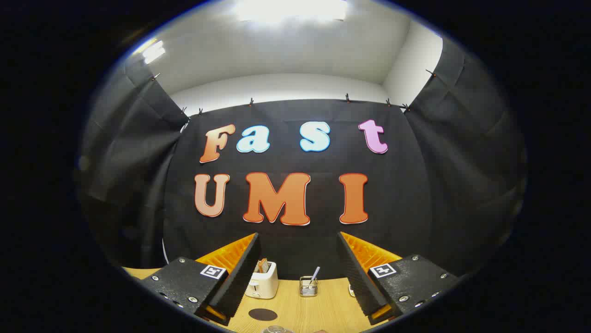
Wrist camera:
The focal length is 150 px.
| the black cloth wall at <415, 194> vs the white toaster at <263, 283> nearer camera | the white toaster |
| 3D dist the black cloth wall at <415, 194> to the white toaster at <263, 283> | 0.907 m |
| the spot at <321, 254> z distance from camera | 0.617 m |
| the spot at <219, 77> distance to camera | 1.845 m |
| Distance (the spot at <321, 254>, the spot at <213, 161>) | 0.895 m |
